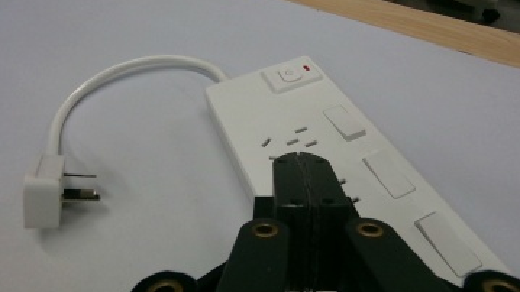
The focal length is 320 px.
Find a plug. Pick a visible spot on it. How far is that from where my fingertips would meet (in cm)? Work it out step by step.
Where the fingertips would meet: pixel (296, 177), depth ~ 11.2 cm
Plug: pixel (45, 194), depth ~ 16.8 cm
Ahead = object depth - fingertip depth = 16.8 - 11.2 = 5.6 cm
Right of the fingertips ~ -13.0 cm
Down from the fingertips ~ 1.3 cm
Straight-line distance = sqrt(ahead**2 + right**2 + down**2) = sqrt(5.6**2 + (-13.0)**2 + 1.3**2) = 14.2 cm
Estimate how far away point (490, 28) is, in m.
0.33
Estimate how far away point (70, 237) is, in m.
0.19
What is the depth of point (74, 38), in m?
0.33
